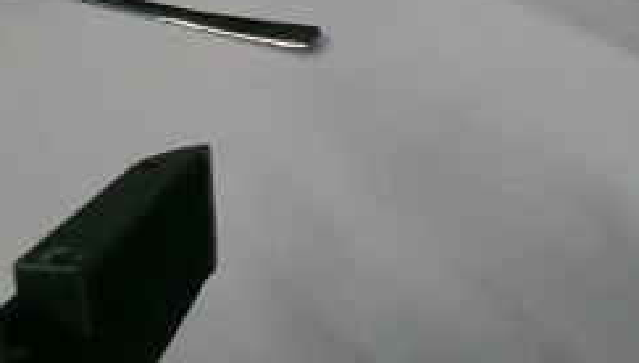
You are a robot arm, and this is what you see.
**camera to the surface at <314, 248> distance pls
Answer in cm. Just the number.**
14.6

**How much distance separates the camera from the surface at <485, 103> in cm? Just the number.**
16.1

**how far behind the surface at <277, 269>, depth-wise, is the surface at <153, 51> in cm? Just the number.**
5.2

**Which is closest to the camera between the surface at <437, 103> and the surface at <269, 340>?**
surface at <269, 340>

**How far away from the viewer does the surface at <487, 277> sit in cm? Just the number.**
13.3

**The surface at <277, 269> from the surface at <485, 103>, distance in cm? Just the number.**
7.5

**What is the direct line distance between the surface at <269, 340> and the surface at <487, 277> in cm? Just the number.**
5.2

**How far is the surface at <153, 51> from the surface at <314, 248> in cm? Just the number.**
9.6

